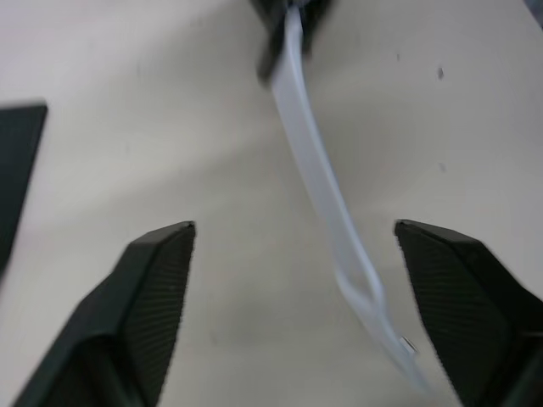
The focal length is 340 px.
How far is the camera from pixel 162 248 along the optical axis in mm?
74

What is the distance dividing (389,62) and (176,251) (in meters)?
0.133

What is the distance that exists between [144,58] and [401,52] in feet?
0.464

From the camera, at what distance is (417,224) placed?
9.4 centimetres

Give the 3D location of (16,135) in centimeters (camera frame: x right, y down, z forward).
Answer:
(-14.6, -4.0, 19.5)

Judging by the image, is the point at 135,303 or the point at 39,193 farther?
the point at 39,193

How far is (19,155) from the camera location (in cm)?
19.0

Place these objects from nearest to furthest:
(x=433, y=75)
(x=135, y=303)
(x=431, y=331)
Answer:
(x=135, y=303), (x=431, y=331), (x=433, y=75)

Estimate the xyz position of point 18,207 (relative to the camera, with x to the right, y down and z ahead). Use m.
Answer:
(-0.134, 0.002, 0.180)

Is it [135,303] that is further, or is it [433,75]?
[433,75]

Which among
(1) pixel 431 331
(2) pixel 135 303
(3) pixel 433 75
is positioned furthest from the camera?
(3) pixel 433 75

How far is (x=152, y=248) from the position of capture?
2.90 inches

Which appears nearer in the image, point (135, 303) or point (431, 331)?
point (135, 303)

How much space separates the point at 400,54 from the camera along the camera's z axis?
156 mm

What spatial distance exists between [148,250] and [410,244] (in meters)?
0.070

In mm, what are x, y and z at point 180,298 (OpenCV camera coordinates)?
(-23, 25, 87)

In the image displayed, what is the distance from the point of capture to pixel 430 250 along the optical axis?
0.267 feet

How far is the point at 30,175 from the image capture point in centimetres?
19.0

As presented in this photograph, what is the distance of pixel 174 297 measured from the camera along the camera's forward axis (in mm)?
82

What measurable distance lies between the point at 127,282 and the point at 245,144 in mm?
102

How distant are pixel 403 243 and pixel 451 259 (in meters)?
0.026

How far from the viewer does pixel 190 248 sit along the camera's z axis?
0.322 feet
